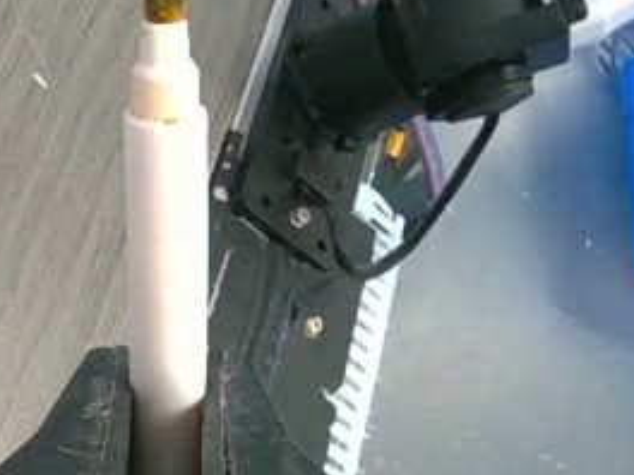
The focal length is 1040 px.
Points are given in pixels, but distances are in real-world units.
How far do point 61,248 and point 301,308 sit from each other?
0.14 m

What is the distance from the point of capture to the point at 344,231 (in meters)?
0.54

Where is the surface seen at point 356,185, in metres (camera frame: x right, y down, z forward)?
(0.019, -0.027, 0.562)

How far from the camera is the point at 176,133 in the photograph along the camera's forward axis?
0.11m

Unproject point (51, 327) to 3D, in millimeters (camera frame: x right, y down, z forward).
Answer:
(-107, 36, 406)

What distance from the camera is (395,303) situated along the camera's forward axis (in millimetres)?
570

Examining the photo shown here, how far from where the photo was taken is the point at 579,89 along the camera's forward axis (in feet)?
2.62

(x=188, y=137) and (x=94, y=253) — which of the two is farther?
(x=94, y=253)

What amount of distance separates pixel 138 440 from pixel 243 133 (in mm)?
423

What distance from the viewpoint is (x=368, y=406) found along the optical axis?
531mm

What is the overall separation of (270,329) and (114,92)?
133 mm

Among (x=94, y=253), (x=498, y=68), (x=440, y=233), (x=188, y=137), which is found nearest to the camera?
(x=188, y=137)

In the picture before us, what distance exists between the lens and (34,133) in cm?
42.6

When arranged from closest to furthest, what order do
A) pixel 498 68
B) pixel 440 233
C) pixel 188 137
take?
pixel 188 137 → pixel 498 68 → pixel 440 233

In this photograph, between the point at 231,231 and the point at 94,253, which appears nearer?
the point at 94,253

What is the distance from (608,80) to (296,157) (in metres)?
0.40

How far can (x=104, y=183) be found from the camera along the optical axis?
1.466 ft

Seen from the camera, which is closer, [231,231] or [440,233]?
[231,231]

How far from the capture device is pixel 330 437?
502mm

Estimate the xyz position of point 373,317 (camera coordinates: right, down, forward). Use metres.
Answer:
(0.027, 0.042, 0.552)

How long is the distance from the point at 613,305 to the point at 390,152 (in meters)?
0.23

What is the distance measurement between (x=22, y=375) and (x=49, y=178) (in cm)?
8.6

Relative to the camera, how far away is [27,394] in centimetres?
38.9
